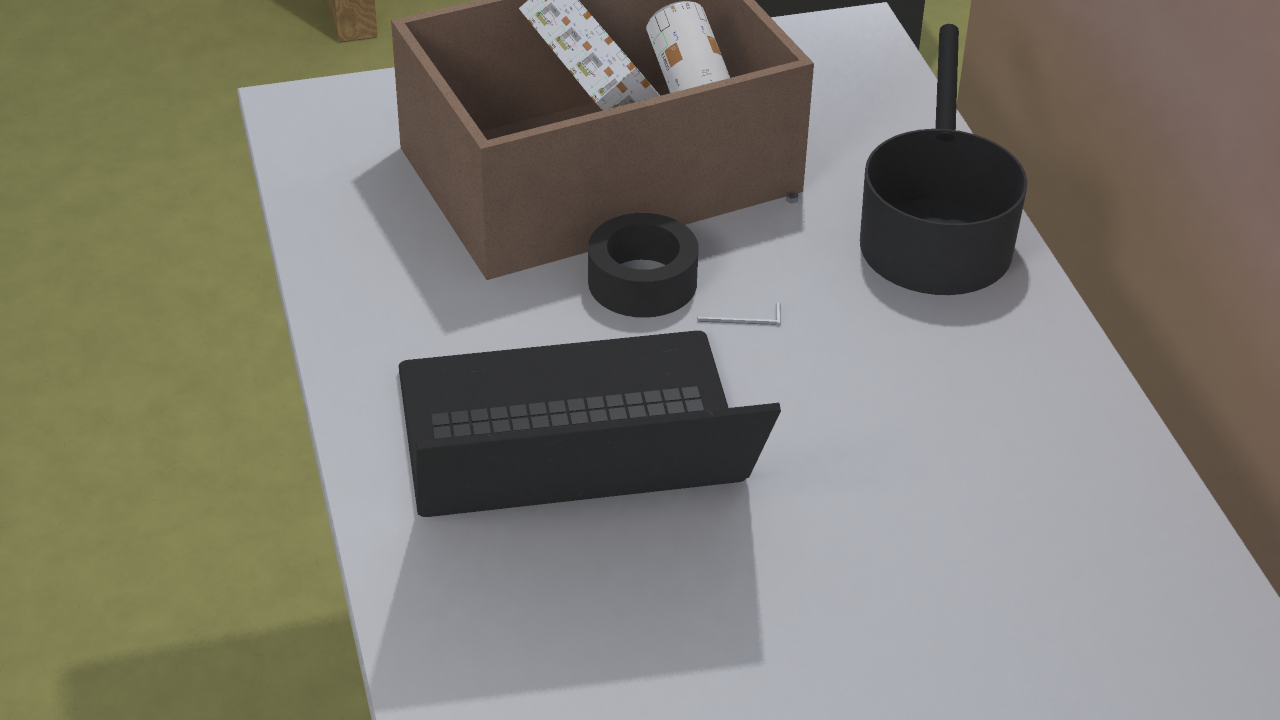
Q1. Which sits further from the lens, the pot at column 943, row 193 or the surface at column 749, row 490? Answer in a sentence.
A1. Between the surface at column 749, row 490 and the pot at column 943, row 193, the one lying at greater depth is the pot at column 943, row 193.

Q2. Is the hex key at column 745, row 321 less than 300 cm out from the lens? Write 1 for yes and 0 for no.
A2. 1

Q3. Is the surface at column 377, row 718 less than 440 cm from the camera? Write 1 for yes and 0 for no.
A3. 1

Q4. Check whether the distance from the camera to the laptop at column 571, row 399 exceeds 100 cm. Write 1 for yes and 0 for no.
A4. 1

